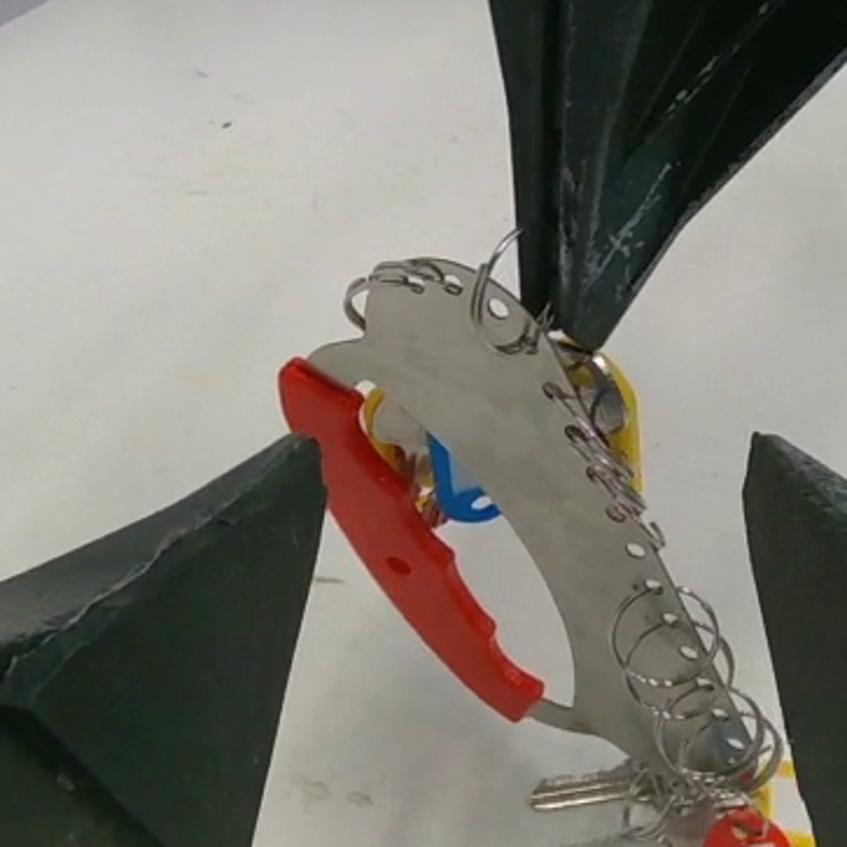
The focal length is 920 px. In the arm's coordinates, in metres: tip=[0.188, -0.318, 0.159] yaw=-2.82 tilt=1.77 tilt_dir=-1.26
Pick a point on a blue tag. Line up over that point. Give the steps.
Blue tag: pixel (465, 502)
Going straight down, the gripper lands at: (563, 829)
Error right in the picture ≈ -0.018 m
Error up in the picture ≈ 0.030 m
Picture right, in the arm's axes = (cos(yaw), sin(yaw)) = (cos(-2.82), sin(-2.82)) = (-0.949, -0.316)
Picture up, in the arm's axes = (-sin(yaw), cos(yaw)) = (0.316, -0.949)
Move = error right * picture right + error up * picture up = -0.018 * (-0.949, -0.316) + 0.030 * (0.316, -0.949) = (0.027, -0.023) m
Target = tip + move = (0.188, -0.318) + (0.027, -0.023) = (0.215, -0.341) m
Distance to move = sqrt(0.027^2 + (-0.023)^2) = 0.035 m
Already lined up (within 0.02 m)? 0.035 >= 0.02, so no
